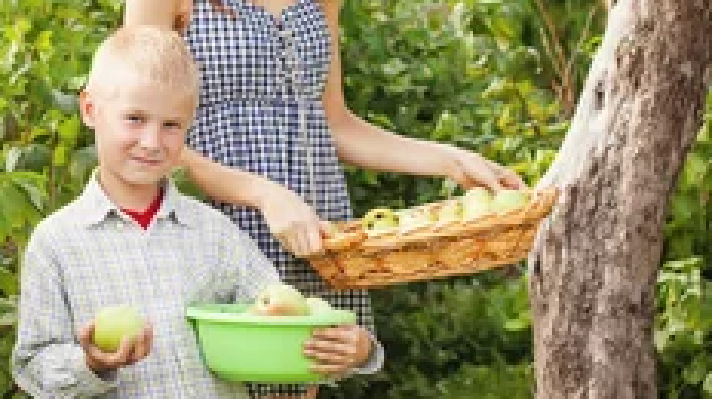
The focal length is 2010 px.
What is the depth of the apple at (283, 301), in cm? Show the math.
Endpoints: (253, 306), (307, 306)
Physical span ≈ 7.4 cm
Apparent span = 307 − 253 = 54 px
Depth = focal length × physical span ÷ apparent span = 2010 × 7.4 ÷ 54 = 275.4 cm
